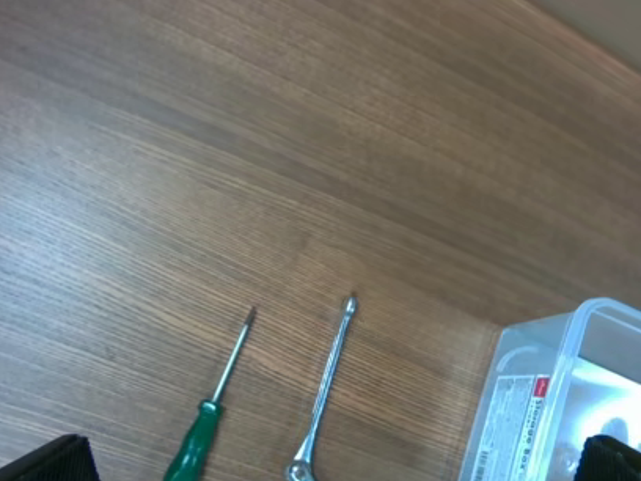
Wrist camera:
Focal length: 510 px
If the container at (599,371) gets towed away from the middle of the image, which side goes first, left or right? -> right
Going by the picture, should the container at (599,371) be shifted left or right to make it less off-centre? -> left
